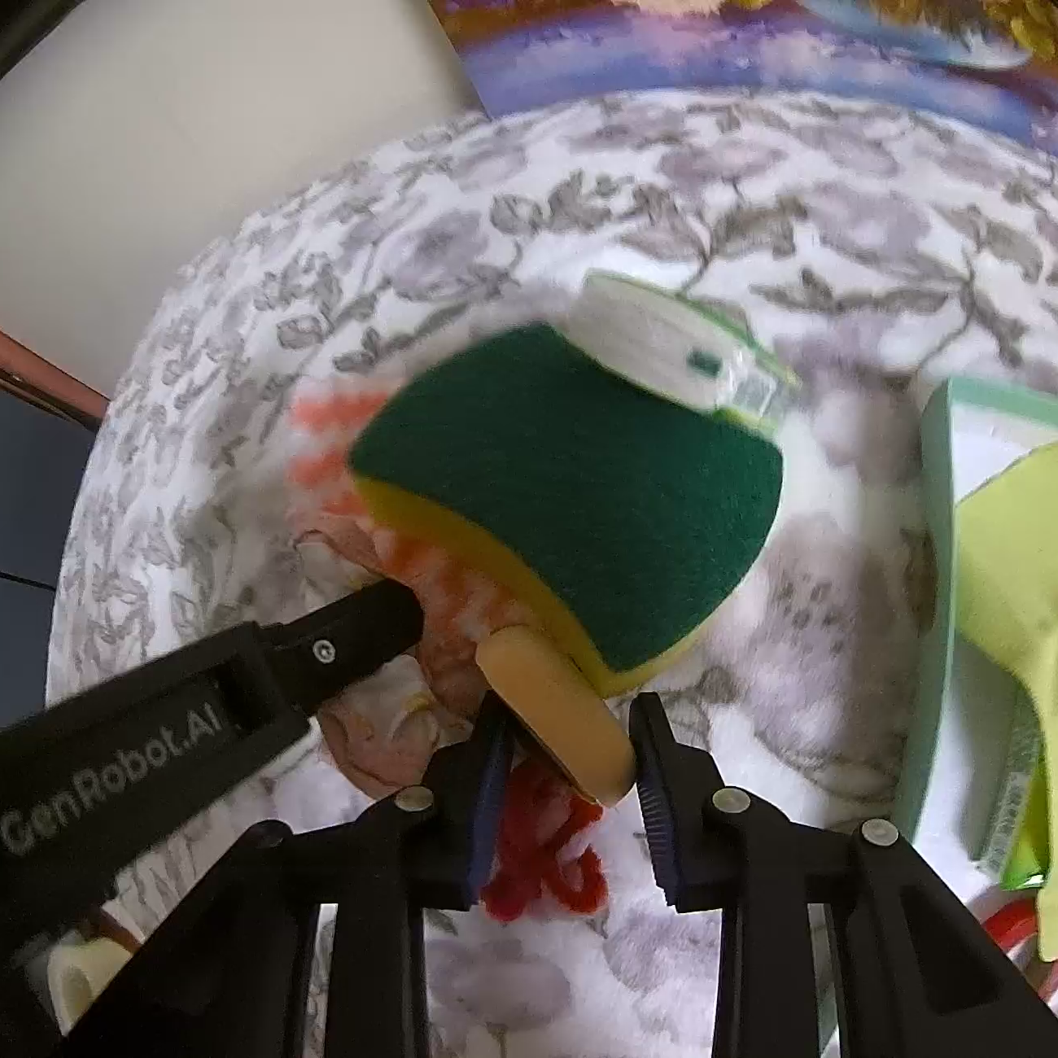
<question>how far the teal box at <945, 597> from the sponge at <573, 489>
a. 9.5 centimetres b. 14.4 centimetres</question>
<answer>a</answer>
<question>What distance is the tissue pack at <662, 341> from the camera at?
a. 47.5 centimetres b. 10.1 centimetres c. 22.0 centimetres</question>
<answer>b</answer>
<question>Hey, how wide's the beige puff at <557, 701>?</question>
<answer>1.5 centimetres</answer>
<question>Between the tissue pack at <662, 341> and the beige puff at <557, 701>, how far is it?
a. 5.4 centimetres b. 12.1 centimetres c. 8.1 centimetres d. 3.6 centimetres</question>
<answer>c</answer>
<question>Find the depth of the beige puff at <557, 701>.
a. 2.8 centimetres b. 1.5 centimetres c. 5.2 centimetres d. 9.9 centimetres</question>
<answer>d</answer>
